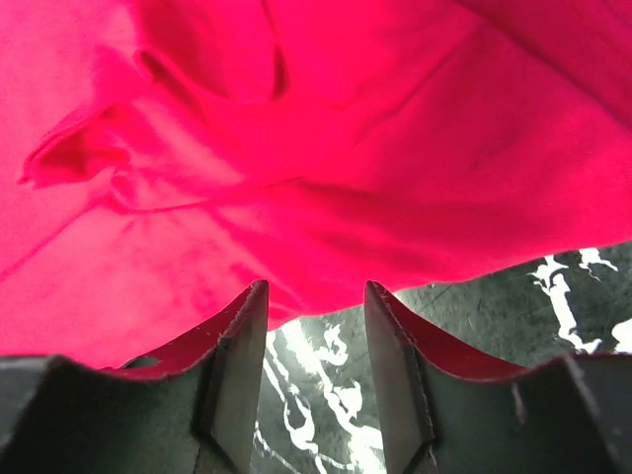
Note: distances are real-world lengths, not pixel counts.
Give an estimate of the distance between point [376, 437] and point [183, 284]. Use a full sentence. The real-world distance between point [376, 437] and point [183, 284] is approximately 13.9 centimetres.
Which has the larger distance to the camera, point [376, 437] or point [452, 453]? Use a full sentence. Of point [376, 437] and point [452, 453], the more remote from the camera is point [376, 437].
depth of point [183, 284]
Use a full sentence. The picture puts point [183, 284] at a depth of 22.1 centimetres.
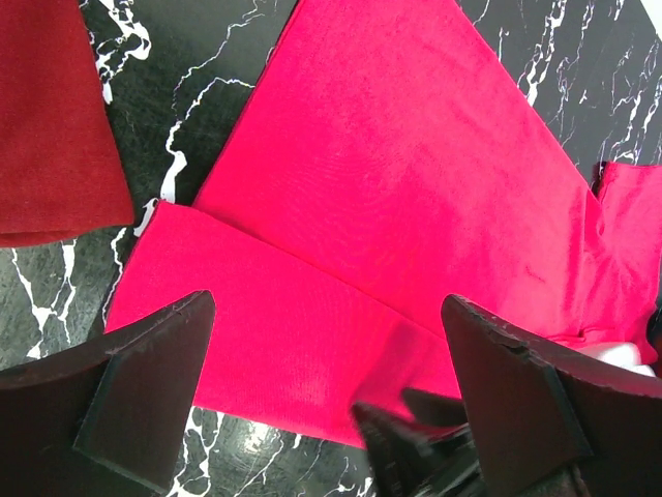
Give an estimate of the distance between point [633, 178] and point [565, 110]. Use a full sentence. The real-world distance between point [633, 178] and point [565, 110] is approximately 15.5 centimetres.
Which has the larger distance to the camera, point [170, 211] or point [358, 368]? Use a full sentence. Of point [170, 211] and point [358, 368], the more remote from the camera is point [358, 368].
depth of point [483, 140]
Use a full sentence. The picture puts point [483, 140] at a depth of 33.8 centimetres.
